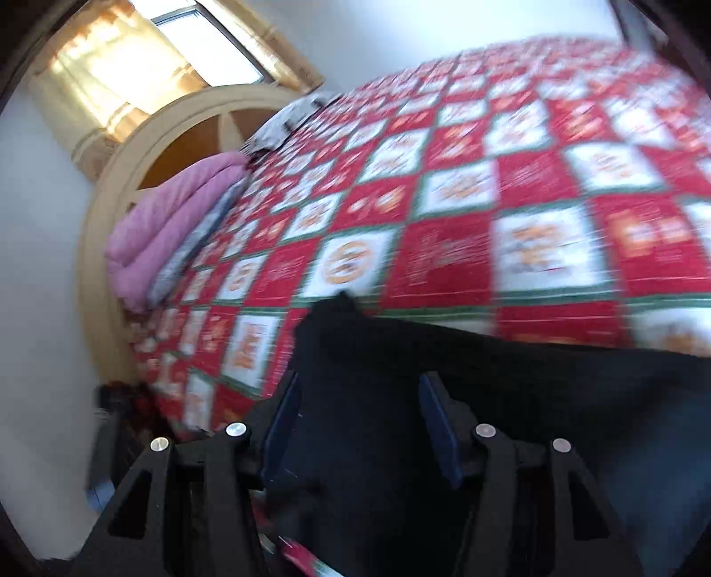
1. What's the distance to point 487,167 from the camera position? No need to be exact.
about 0.24 meters
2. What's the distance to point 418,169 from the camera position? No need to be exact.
about 0.30 meters
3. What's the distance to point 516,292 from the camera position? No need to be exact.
about 0.16 meters
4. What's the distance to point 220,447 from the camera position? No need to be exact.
about 0.07 meters
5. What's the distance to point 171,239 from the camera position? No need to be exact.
about 0.59 meters
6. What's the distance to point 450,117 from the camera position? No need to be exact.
about 0.36 meters
